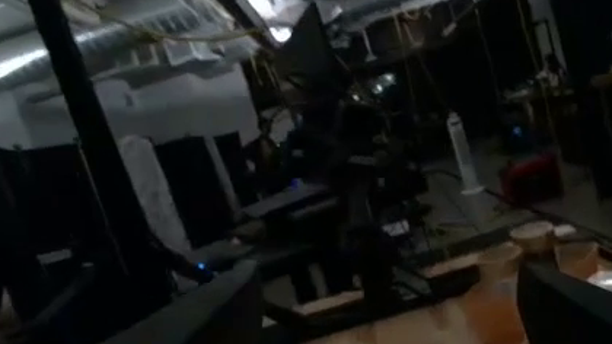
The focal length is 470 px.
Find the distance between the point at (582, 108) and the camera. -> About 327.6 cm.
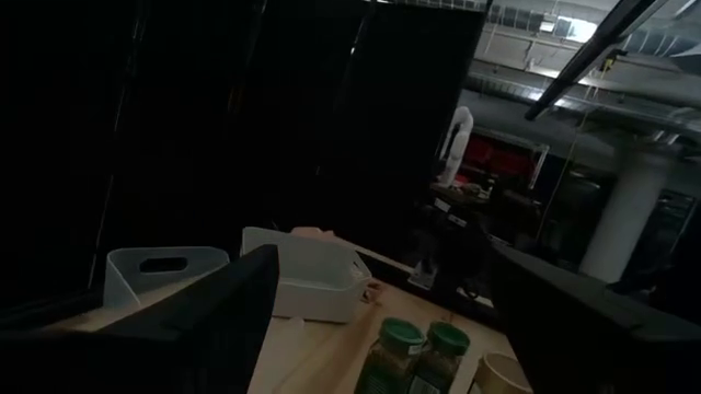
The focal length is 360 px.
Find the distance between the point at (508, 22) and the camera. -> About 349.5 cm.
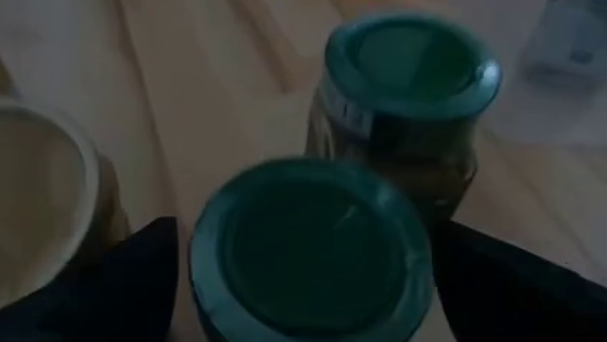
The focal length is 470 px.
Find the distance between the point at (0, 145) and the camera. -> About 9.3 cm.
